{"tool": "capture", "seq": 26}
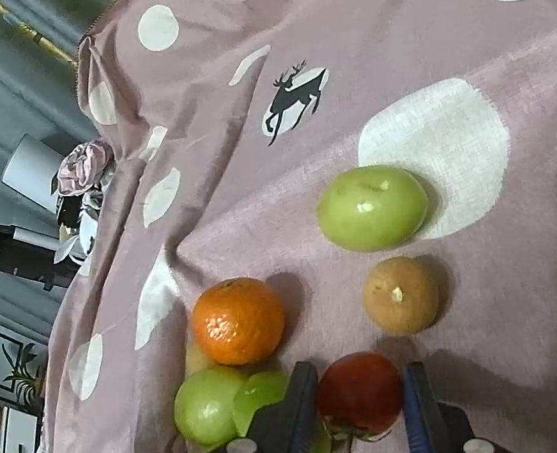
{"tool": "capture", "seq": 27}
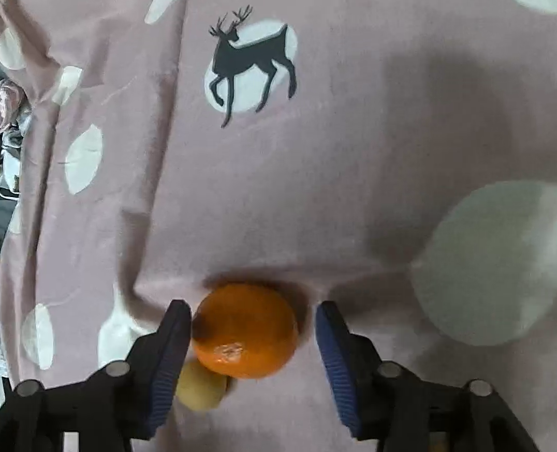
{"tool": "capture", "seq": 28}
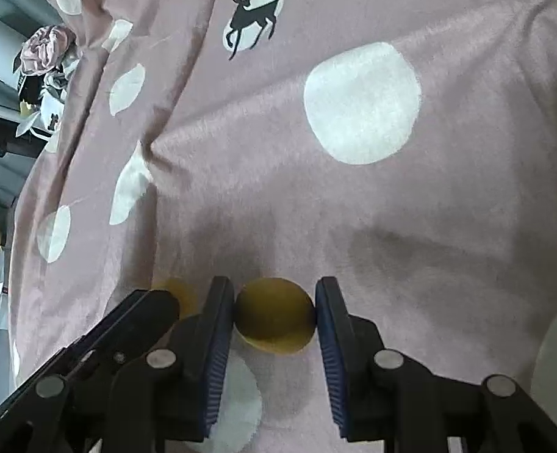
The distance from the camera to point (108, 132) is 384 mm.
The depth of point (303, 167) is 220 mm.
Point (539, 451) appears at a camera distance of 50 mm.
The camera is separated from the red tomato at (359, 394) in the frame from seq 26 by 107 mm.
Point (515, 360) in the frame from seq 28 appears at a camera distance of 121 mm.
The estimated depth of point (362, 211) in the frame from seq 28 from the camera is 189 mm.
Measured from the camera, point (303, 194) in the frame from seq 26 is 187 mm away.
